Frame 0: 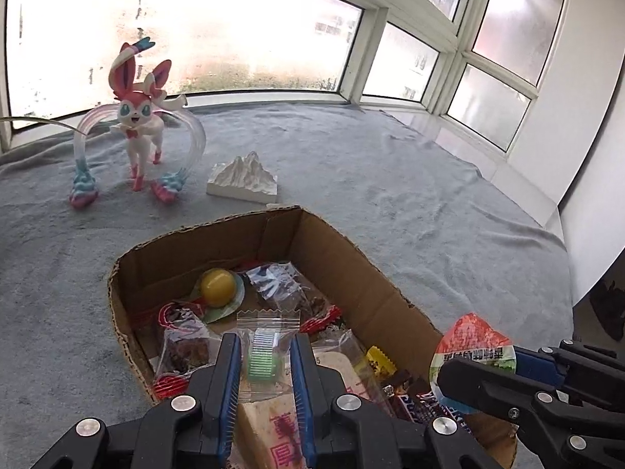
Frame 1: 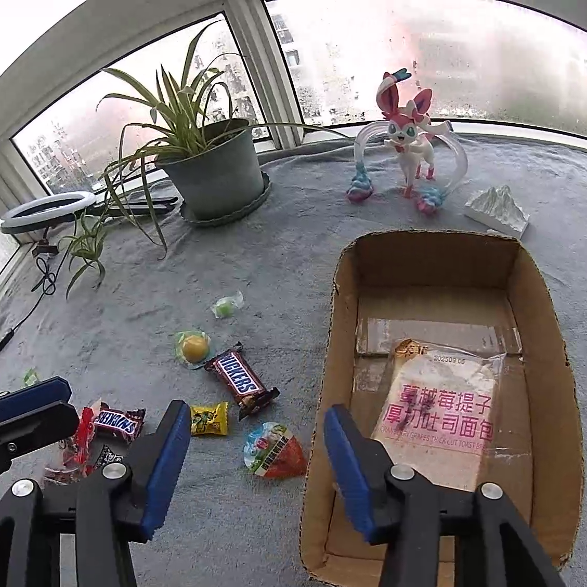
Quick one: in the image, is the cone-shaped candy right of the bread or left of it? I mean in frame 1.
Left.
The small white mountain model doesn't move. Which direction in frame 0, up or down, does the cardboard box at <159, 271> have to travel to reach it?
Up.
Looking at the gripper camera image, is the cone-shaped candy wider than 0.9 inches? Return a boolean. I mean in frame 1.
True
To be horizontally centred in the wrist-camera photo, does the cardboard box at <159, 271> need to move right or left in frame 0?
Right.
